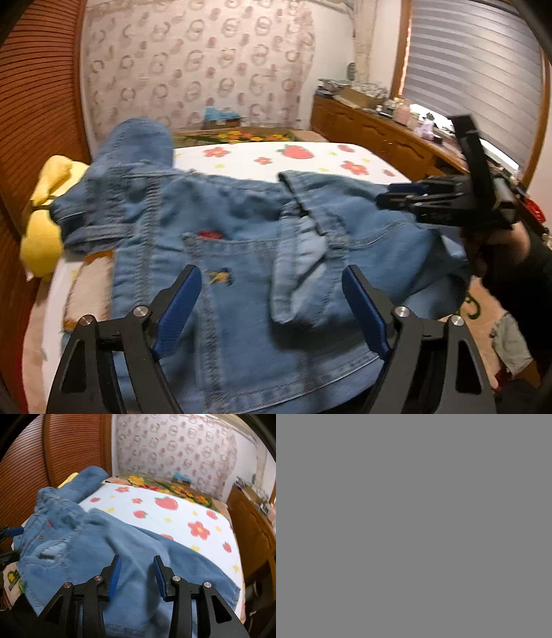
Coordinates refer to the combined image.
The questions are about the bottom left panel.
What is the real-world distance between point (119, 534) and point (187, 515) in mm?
186

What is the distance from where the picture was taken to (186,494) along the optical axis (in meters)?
0.980

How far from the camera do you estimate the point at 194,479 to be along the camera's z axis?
158.8 centimetres

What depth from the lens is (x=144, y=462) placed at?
1756 millimetres

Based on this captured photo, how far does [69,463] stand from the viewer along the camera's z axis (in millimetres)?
689

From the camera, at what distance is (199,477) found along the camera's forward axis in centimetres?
151.0

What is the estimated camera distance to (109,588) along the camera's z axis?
0.220 feet

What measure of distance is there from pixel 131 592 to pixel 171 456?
2085 millimetres

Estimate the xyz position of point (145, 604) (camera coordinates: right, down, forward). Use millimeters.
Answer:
(8, 72, 87)

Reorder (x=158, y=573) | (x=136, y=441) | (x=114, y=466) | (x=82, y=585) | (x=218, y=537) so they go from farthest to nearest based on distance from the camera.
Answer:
(x=114, y=466)
(x=136, y=441)
(x=218, y=537)
(x=158, y=573)
(x=82, y=585)

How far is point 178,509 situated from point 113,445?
229.5cm

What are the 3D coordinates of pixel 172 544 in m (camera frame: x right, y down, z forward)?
(0.047, 0.018, 0.138)

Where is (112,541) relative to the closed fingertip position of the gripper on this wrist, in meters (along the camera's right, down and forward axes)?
(-0.034, -0.024, 0.008)

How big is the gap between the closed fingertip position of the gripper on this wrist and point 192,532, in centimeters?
14.4

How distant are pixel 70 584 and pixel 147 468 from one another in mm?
2191

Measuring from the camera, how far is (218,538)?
194mm

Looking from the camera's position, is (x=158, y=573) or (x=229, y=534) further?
(x=229, y=534)

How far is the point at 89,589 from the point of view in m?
0.062

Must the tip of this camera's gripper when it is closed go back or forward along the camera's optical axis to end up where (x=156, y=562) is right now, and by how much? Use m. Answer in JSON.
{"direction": "back", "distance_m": 0.027}

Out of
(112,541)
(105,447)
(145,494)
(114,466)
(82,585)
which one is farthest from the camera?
(114,466)

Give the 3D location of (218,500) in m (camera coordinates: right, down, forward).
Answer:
(1.057, -0.398, 1.054)

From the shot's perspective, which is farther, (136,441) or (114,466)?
(114,466)

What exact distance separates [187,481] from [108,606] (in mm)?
1965

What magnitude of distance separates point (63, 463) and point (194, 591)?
110.4 centimetres

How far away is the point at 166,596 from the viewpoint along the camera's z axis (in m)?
0.061

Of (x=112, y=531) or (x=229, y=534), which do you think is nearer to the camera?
(x=112, y=531)

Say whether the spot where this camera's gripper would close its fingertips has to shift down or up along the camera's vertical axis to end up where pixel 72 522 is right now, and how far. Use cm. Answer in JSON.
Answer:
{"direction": "up", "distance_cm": 5.3}
